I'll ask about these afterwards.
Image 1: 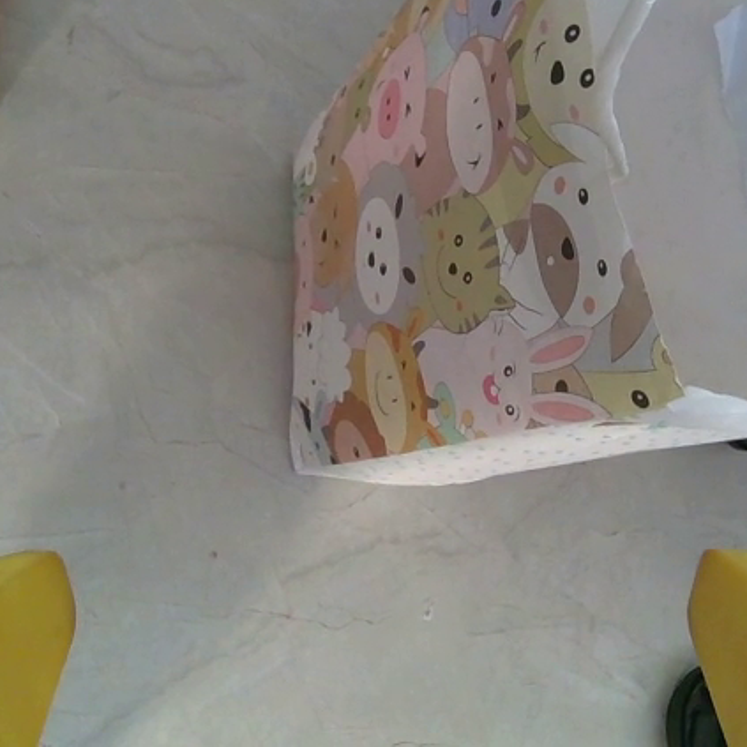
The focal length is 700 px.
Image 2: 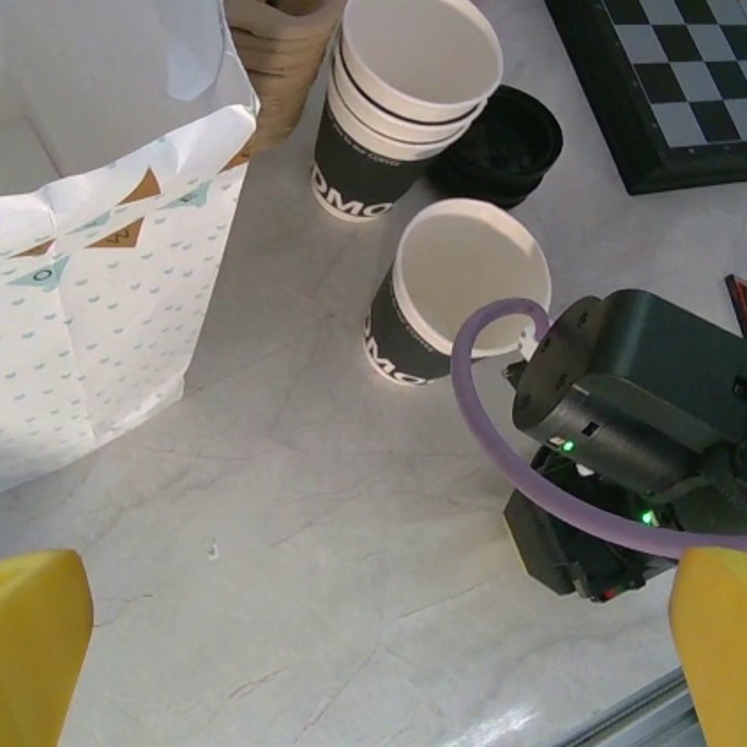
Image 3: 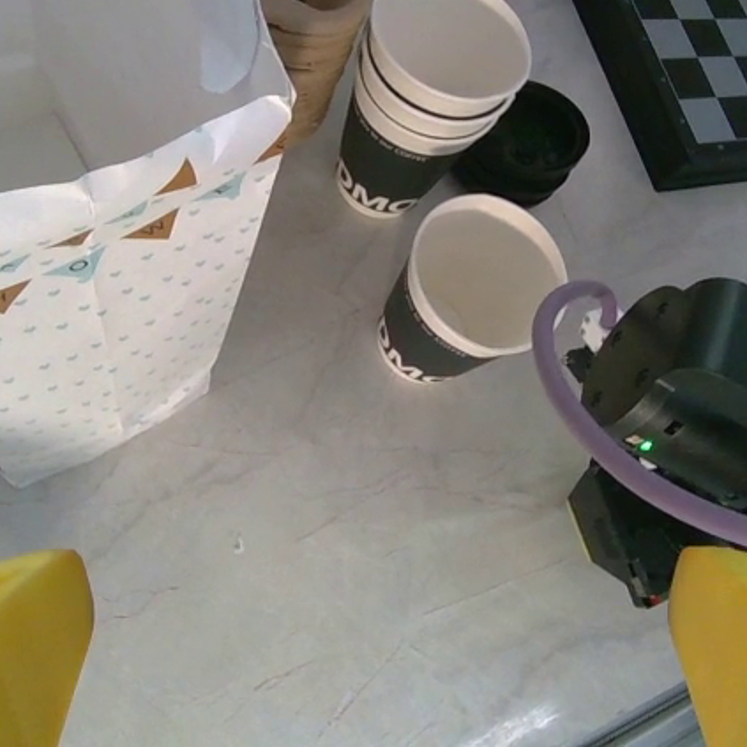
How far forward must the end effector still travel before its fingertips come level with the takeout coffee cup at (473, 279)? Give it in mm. 280 mm
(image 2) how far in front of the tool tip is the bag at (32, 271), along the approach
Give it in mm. 100 mm
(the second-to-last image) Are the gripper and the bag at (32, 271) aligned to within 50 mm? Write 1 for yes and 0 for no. 0
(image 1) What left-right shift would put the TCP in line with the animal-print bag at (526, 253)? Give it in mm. right: 48 mm
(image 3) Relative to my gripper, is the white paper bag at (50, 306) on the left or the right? left
